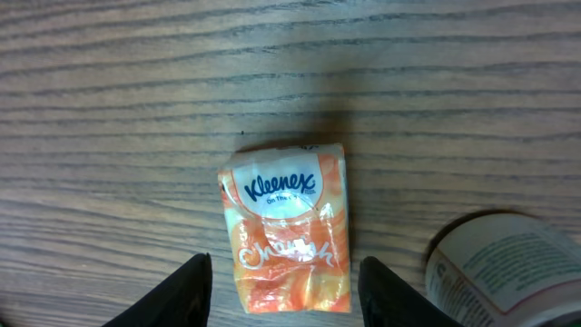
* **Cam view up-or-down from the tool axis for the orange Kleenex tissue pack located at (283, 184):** Up.
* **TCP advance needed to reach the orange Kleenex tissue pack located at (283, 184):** 3 centimeters.
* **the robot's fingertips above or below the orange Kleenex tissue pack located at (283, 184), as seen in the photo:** Below.
